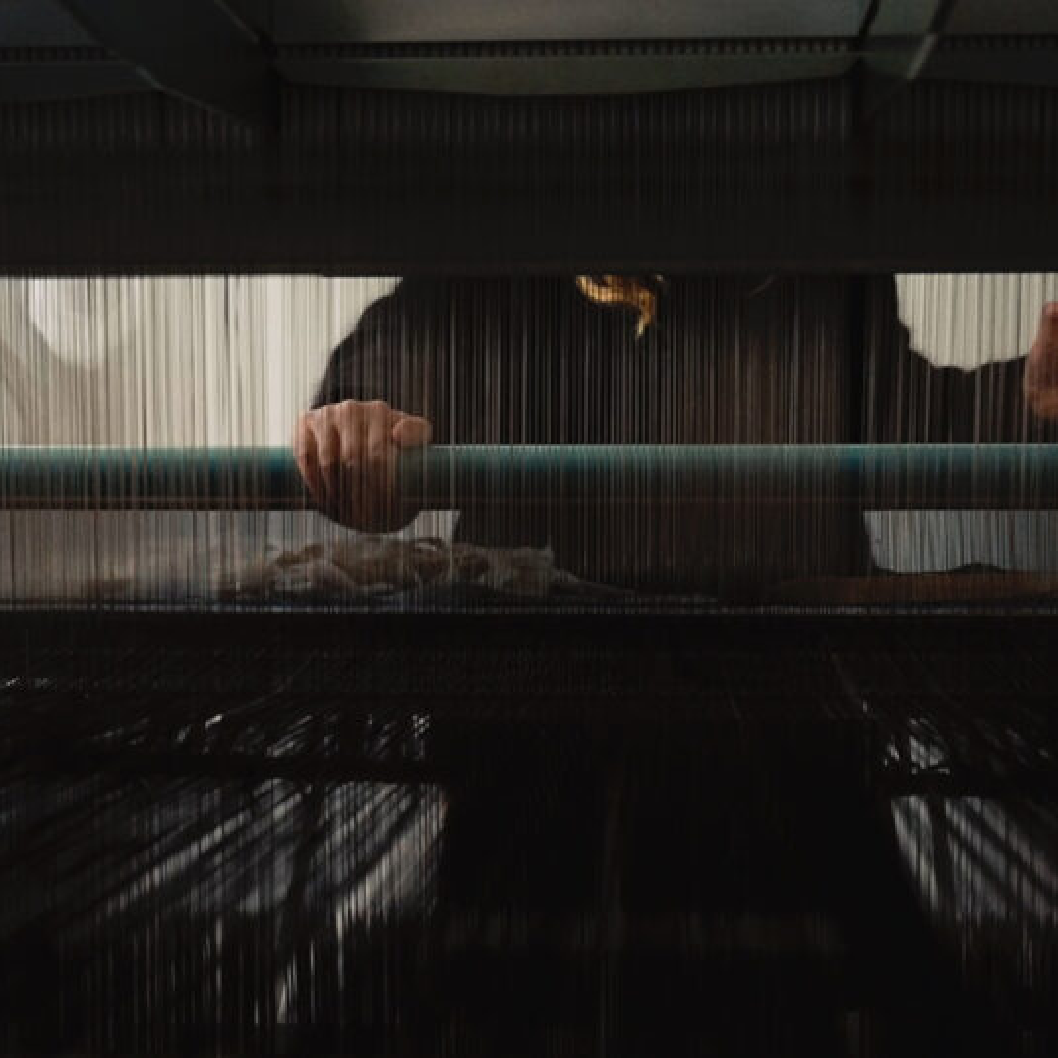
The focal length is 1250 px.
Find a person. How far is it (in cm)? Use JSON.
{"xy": [685, 771], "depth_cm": 90.3}
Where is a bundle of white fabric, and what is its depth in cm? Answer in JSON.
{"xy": [404, 569], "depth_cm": 112.9}
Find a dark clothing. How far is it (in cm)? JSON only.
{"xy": [675, 400], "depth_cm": 110.7}
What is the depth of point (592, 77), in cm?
107.0
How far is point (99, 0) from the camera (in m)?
0.901
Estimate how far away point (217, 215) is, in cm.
108.1
